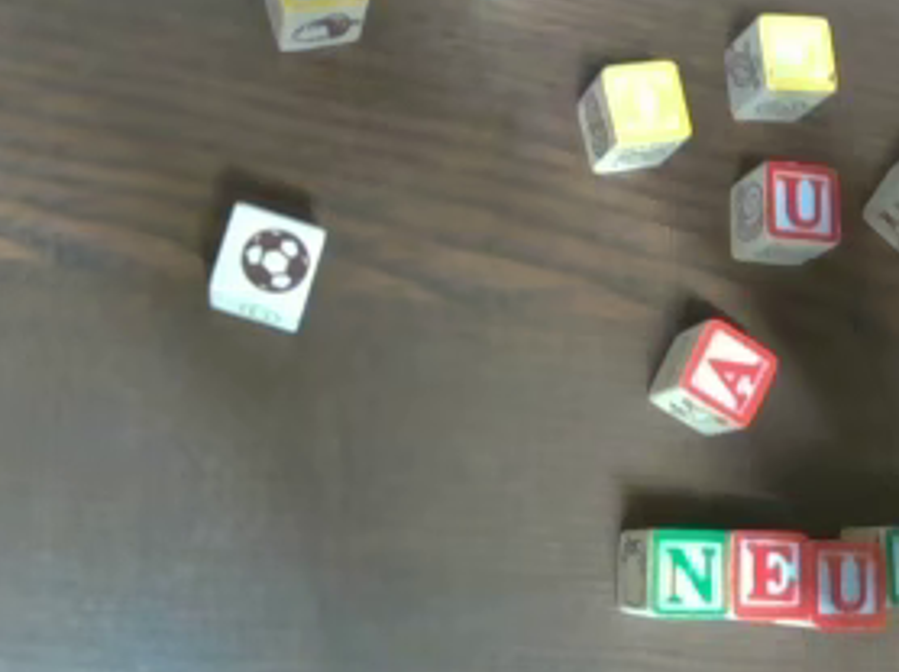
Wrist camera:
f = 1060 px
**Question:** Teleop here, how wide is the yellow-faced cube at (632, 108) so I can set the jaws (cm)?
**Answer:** Maybe 4.0 centimetres.

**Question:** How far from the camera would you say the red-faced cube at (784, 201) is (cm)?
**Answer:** Depth: 38.8 centimetres.

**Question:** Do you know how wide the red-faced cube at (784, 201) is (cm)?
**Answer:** Best guess: 3.9 centimetres.

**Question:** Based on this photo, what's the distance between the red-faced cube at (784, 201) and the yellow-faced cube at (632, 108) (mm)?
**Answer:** 66 millimetres

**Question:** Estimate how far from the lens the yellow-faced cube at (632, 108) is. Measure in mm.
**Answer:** It's roughly 378 millimetres from the lens.

